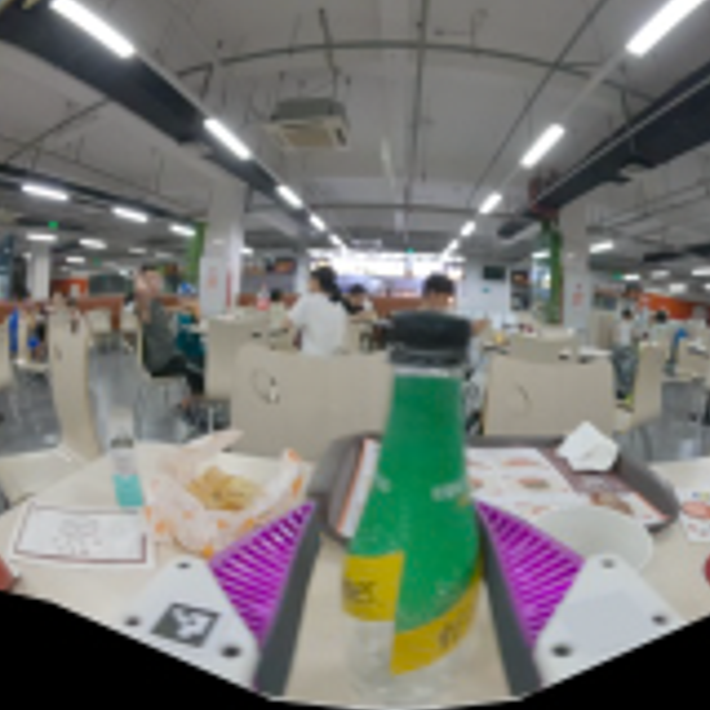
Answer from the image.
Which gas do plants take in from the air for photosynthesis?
Carbon dioxide
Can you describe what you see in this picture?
A green-labelled bottle stands between the gripper's purple-ribbed fingers at a table with a tray and food wrapping, in a large cafeteria where people are seated in the background.
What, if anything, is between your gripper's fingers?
A bottle with a green and yellow label and a dark cap is between my fingers.
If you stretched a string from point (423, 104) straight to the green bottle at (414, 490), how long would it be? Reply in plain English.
~4.98 m
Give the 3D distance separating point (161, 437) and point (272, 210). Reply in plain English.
I get 5.41 m.
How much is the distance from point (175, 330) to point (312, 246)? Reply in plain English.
About 5.24 m apart.
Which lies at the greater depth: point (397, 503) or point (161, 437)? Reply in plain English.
Point (161, 437), it's more distant.
